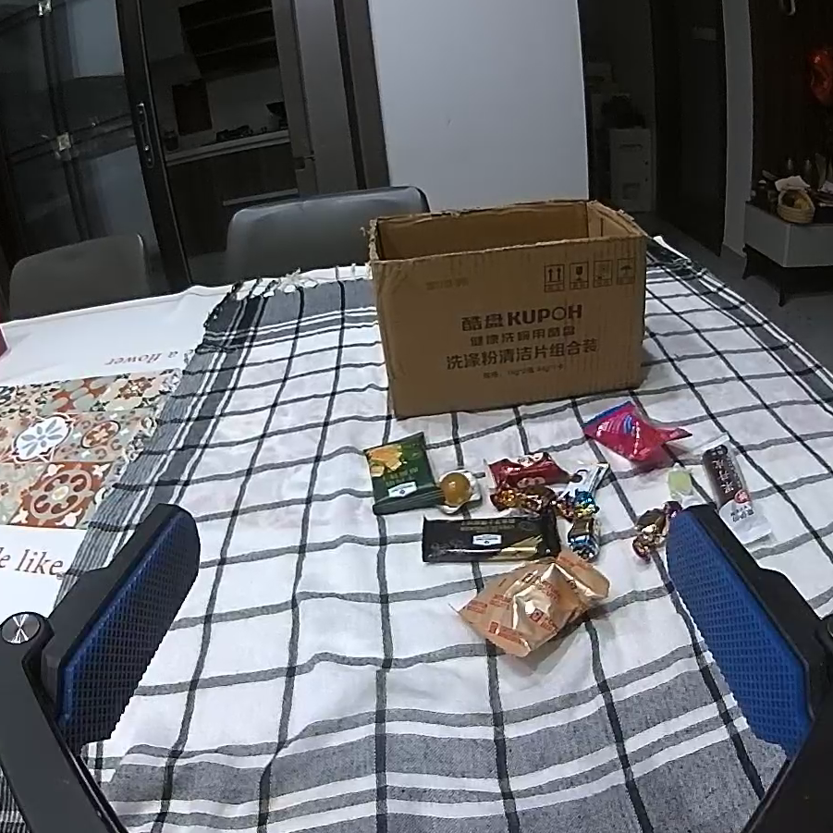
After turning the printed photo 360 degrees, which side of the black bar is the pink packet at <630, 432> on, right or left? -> Right.
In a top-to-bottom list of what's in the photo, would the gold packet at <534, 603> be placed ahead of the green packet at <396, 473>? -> No.
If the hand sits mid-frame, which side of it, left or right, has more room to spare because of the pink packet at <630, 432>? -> Left.
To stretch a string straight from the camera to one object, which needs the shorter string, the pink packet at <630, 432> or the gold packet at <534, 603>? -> The gold packet.
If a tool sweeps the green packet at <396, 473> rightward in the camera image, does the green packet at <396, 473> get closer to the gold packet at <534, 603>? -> Yes.
